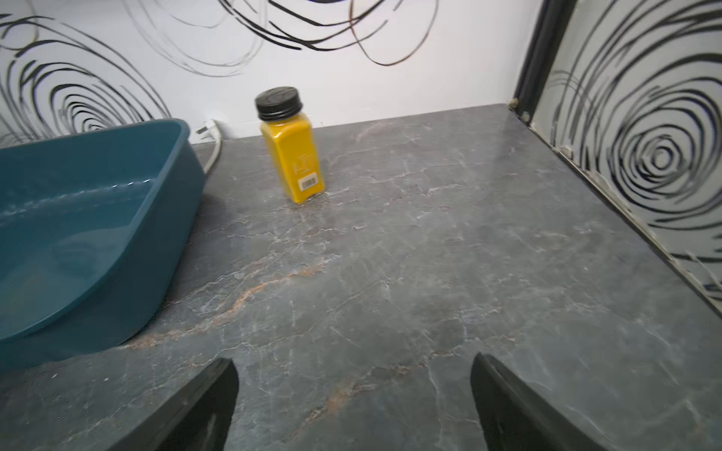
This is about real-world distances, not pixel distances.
As the crow flies, the spot at pixel column 572, row 391 to the spot at pixel column 244, row 433 is 7.8 in.
Of the two, the spot at pixel column 244, row 433 and the spot at pixel column 366, row 292, the farther is the spot at pixel column 366, row 292.
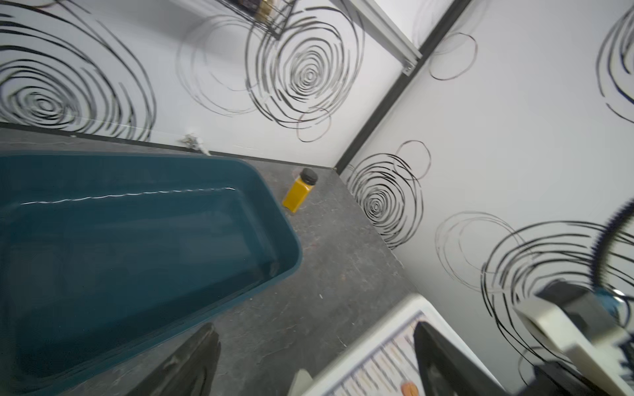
As the crow flies, the spot at pixel column 107, row 141 to the spot at pixel column 298, row 302 is 17.3 in.
Of the two, the spot at pixel column 298, row 302 and the spot at pixel column 507, row 102, the farther is the spot at pixel column 507, row 102.
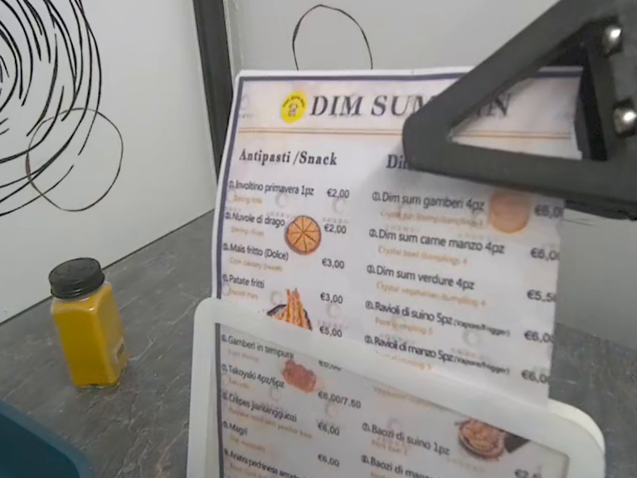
As the crow flies, the spot at pixel column 355, row 124 to the spot at pixel column 607, row 60 is 3.5 in.
Of the two, the spot at pixel column 169, row 61 and the spot at pixel column 355, row 124, the farther is the spot at pixel column 169, row 61.
